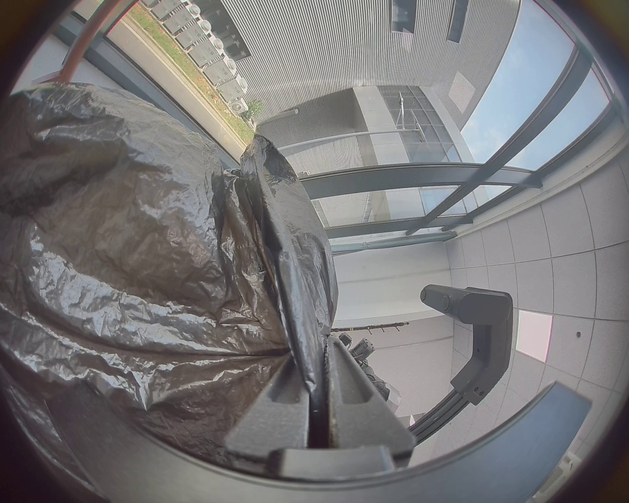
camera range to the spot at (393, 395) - 48cm
